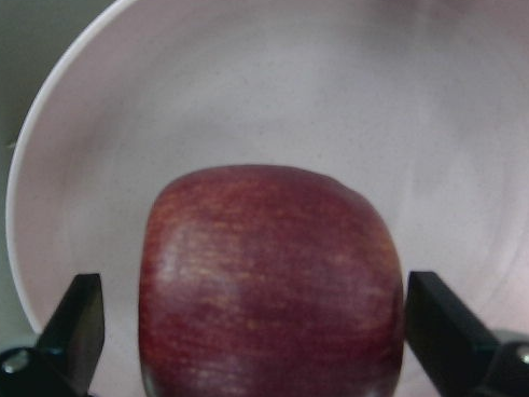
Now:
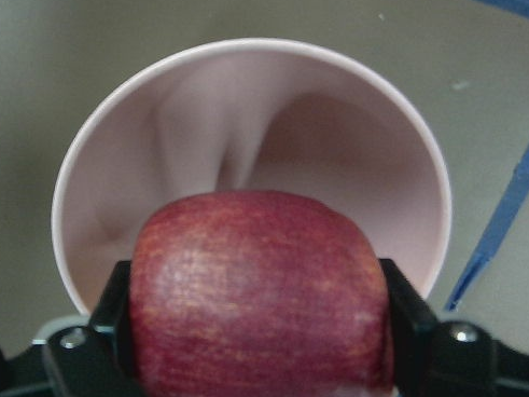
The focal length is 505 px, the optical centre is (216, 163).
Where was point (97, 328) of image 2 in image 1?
on the gripper
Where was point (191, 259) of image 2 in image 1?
moved
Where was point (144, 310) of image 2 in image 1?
moved
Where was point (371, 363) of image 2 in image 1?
moved
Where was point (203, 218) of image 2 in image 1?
moved
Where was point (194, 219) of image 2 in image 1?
moved
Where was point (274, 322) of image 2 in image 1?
moved
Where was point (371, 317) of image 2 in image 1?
moved
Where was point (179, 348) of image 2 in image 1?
moved
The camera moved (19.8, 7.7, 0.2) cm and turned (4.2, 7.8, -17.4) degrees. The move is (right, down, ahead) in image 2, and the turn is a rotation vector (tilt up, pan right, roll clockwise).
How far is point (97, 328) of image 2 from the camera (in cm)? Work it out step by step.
Match in image 1: it moves with the camera, so can't triangulate
Depth ≈ 11.5 cm
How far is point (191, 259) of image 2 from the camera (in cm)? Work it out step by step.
Match in image 1: it moved, so can't triangulate
Depth ≈ 12.5 cm
